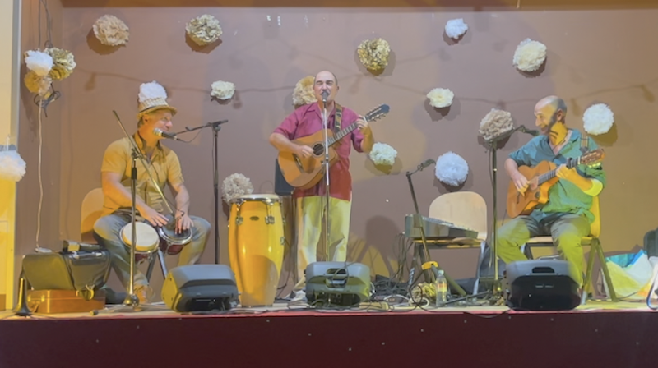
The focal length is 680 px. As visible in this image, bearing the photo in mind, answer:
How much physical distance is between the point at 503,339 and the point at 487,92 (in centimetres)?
301

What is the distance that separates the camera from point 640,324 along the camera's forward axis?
294 centimetres

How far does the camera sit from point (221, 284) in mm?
3217

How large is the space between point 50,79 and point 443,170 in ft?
9.82

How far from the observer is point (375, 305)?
11.3ft

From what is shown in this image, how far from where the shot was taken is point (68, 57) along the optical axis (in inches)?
187

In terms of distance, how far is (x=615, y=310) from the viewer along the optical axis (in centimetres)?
303

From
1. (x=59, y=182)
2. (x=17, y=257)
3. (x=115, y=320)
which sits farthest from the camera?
(x=59, y=182)

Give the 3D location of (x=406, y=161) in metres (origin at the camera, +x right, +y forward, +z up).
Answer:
(0.64, 5.54, 0.18)

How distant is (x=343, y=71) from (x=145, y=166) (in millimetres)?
1880

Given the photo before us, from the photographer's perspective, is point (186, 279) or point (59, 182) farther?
point (59, 182)

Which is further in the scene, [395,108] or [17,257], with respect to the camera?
[395,108]

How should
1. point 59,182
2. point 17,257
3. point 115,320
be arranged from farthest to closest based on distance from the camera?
point 59,182
point 17,257
point 115,320

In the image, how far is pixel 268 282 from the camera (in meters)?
3.86

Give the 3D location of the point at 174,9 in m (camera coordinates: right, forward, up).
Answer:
(-1.26, 5.54, 1.43)

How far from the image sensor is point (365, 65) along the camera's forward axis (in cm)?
554

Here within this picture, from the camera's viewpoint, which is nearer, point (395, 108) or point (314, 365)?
point (314, 365)

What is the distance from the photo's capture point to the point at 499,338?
2961 millimetres

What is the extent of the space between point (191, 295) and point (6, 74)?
7.35 feet

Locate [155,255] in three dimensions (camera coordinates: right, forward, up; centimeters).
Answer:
(-113, 440, -46)

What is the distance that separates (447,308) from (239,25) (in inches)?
127

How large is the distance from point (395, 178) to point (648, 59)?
227cm

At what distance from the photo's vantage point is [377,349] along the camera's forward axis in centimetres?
298
